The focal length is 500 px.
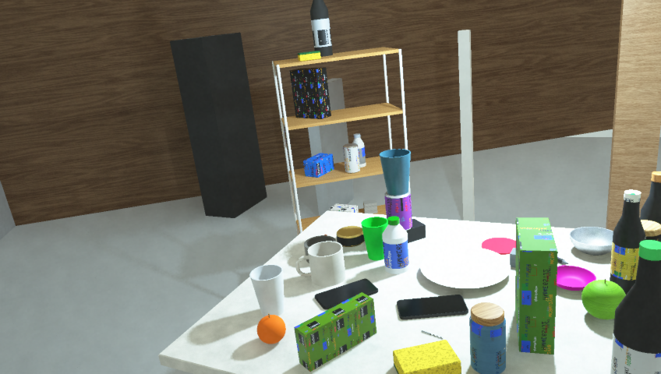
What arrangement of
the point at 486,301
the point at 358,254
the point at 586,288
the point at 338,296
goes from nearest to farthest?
the point at 586,288
the point at 486,301
the point at 338,296
the point at 358,254

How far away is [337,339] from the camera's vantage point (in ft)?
3.292

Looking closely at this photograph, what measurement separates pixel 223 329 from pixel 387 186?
589 mm

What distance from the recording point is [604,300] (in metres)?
0.995

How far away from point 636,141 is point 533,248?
158.4 cm

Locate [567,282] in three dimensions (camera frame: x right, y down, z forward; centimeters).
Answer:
(55.0, 22.2, 116.8)

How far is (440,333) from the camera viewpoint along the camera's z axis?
1.048 meters

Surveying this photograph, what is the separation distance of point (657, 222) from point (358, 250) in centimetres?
74.0

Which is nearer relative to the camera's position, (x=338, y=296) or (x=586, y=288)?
(x=586, y=288)

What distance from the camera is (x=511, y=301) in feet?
3.693

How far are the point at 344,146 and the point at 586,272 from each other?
120.1 cm

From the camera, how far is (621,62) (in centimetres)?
206.4

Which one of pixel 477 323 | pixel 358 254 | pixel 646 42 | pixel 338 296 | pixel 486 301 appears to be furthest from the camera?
pixel 646 42

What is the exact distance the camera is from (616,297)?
99.3cm

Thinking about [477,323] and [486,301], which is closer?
[477,323]

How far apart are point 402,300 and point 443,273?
165mm

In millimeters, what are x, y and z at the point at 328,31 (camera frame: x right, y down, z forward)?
(-8, -652, 2105)

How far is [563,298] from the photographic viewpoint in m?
1.115

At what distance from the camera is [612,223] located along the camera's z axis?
7.510ft

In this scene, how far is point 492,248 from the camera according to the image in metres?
1.370

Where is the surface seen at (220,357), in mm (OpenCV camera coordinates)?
(-230, 357, 1053)

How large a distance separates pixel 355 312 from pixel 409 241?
0.490 meters

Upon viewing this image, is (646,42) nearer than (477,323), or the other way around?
(477,323)
